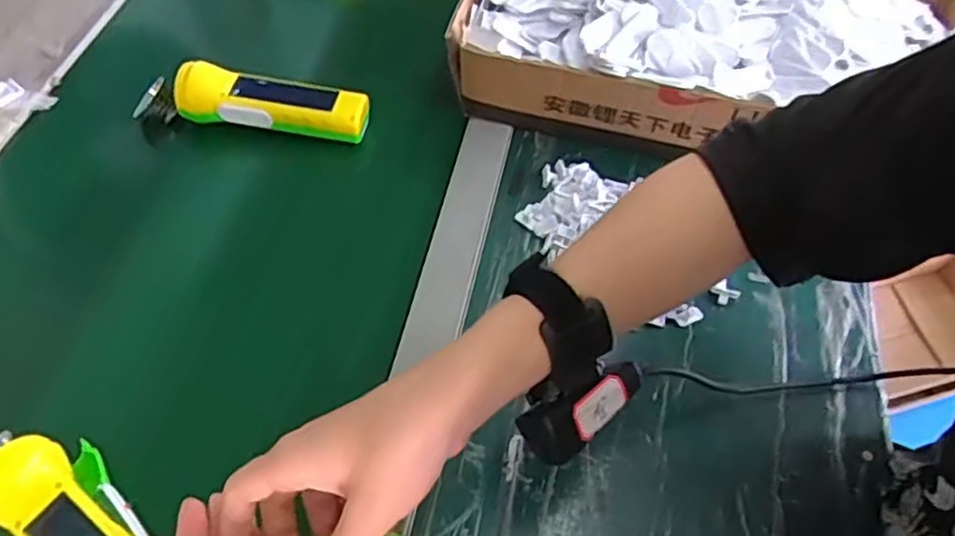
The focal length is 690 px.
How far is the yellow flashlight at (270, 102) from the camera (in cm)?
61.5
